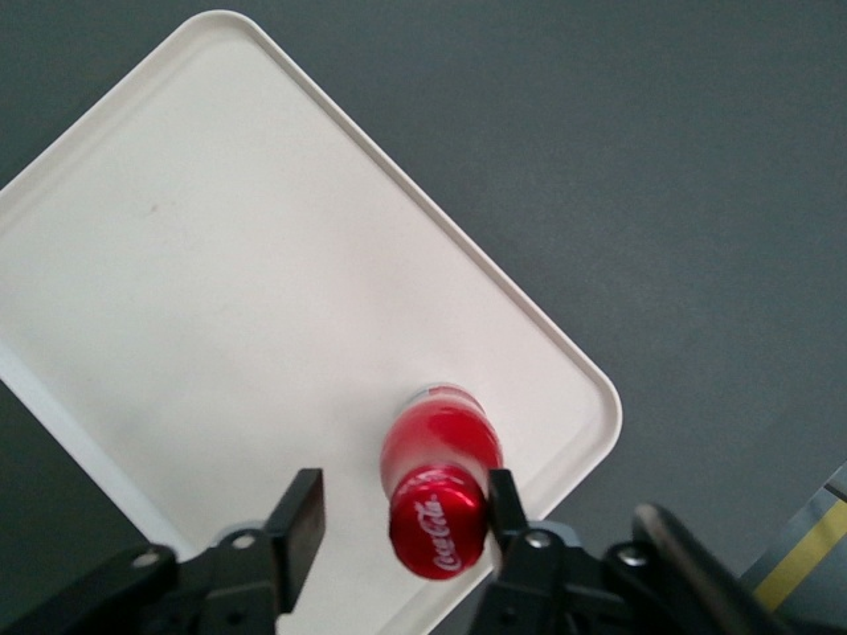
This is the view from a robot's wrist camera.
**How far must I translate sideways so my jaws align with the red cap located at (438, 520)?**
right 1.2cm

